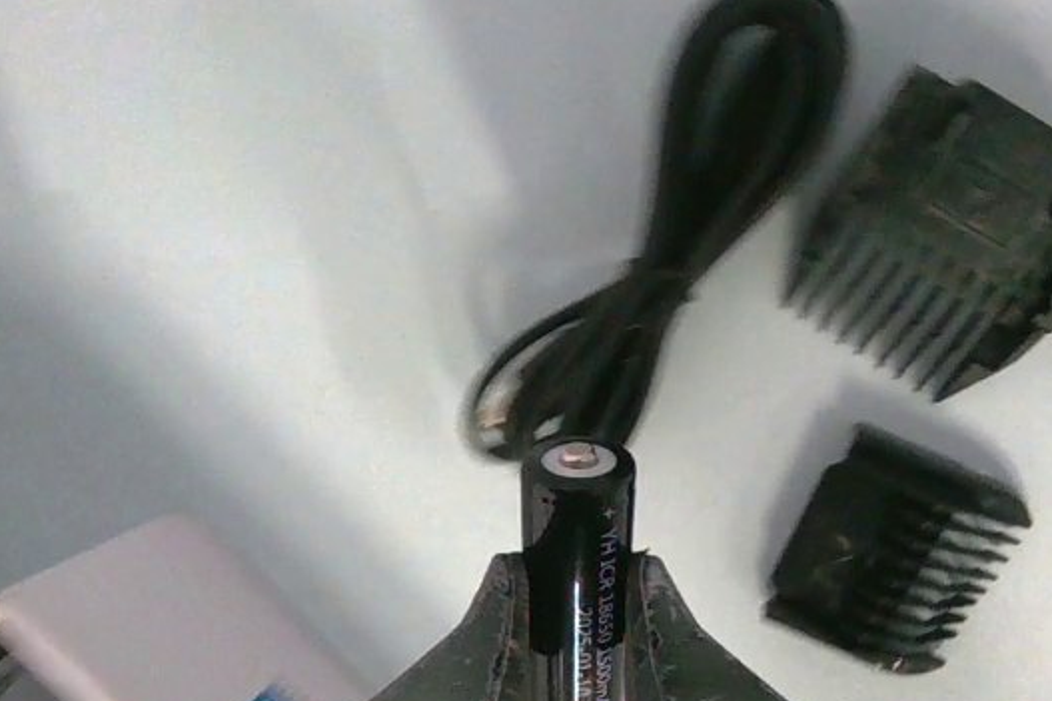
Given that the upright black battery won't move, must the smaller comb attachment @ [897, 548] go left or right to reach it?
Answer: left
How do I get the larger comb attachment @ [963, 224] to the location of the upright black battery @ [581, 510]? Answer in camera directions: left/right, up/down, forward/back. (Unit: centimetres) A rough figure will do.
Answer: 7 cm left, 5 cm down, 4 cm back
to bring the upright black battery to the smaller comb attachment @ [897, 548], closer to camera or farther from camera?
Answer: farther
Compared with 2.3 cm, is the smaller comb attachment @ [897, 548] wider?
Answer: yes
To place the smaller comb attachment @ [897, 548] at the larger comb attachment @ [963, 224], would a person move it down or up in the picture?
Answer: up
